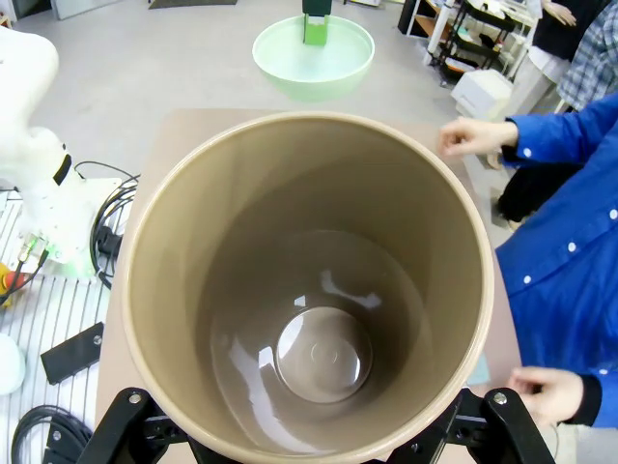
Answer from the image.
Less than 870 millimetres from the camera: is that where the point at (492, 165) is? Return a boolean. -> False
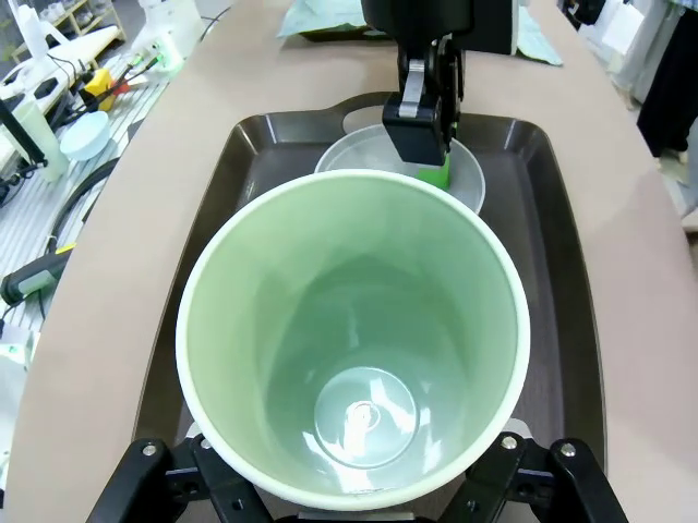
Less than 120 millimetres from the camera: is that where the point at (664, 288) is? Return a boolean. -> False
